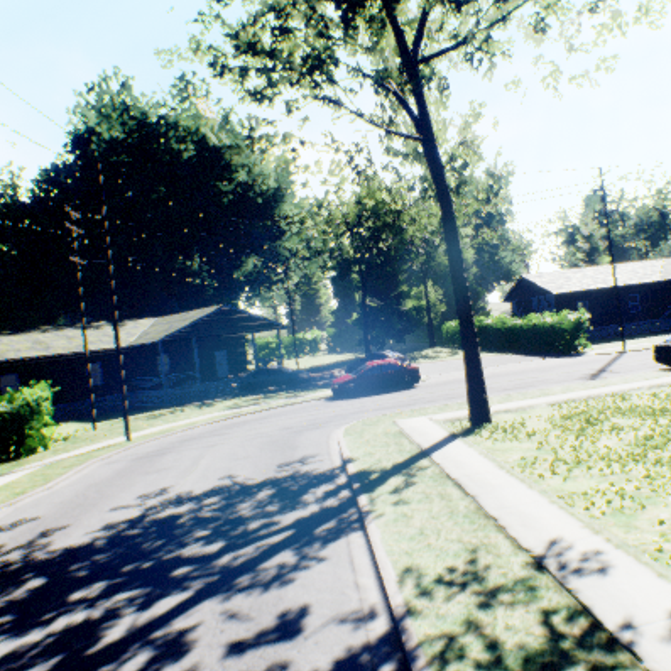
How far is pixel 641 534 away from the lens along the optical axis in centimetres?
777

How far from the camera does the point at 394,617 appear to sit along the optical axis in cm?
676

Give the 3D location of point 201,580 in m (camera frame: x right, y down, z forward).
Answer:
(-2.02, 3.83, 9.10)

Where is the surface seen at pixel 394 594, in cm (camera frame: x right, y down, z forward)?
(83, 339, 726)

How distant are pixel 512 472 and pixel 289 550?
499 cm

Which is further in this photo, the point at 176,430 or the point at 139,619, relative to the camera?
the point at 176,430

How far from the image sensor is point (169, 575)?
9.54 m

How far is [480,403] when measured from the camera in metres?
17.2

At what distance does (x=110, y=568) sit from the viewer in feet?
33.9

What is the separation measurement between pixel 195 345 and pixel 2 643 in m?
33.3

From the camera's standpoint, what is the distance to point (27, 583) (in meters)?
10.3

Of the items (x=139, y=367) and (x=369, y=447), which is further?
(x=139, y=367)

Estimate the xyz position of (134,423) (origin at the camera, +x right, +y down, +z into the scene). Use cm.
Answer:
(-1044, 461, 3093)

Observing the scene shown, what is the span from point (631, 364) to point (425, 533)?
22070 mm

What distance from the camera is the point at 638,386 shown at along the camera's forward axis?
19.3 m

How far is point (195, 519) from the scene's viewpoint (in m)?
12.3

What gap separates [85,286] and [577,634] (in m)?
53.9

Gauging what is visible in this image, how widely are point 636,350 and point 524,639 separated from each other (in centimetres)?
3093

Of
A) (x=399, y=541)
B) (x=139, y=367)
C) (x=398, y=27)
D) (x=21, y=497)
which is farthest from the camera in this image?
(x=139, y=367)

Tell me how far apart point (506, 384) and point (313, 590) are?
19.6 metres

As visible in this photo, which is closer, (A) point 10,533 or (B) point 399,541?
(B) point 399,541

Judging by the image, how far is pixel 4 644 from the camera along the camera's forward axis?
8188mm

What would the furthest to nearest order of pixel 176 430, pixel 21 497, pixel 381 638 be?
1. pixel 176 430
2. pixel 21 497
3. pixel 381 638
